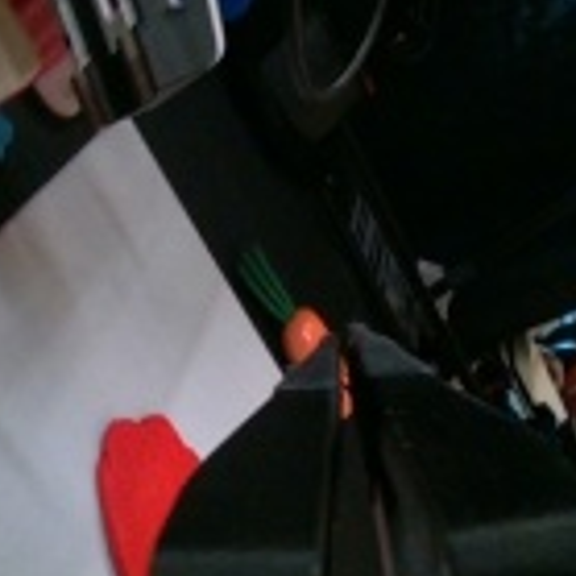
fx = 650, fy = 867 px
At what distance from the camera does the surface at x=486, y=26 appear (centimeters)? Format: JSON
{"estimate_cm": 72.2}
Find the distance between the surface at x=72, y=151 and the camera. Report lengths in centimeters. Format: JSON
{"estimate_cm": 39.4}
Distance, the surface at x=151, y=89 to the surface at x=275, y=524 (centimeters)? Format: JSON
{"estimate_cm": 16.9}
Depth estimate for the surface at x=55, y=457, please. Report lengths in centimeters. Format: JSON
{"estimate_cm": 31.3}
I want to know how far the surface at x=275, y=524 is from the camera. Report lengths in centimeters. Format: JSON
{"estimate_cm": 7.9}
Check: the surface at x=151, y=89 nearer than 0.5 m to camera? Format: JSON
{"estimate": true}
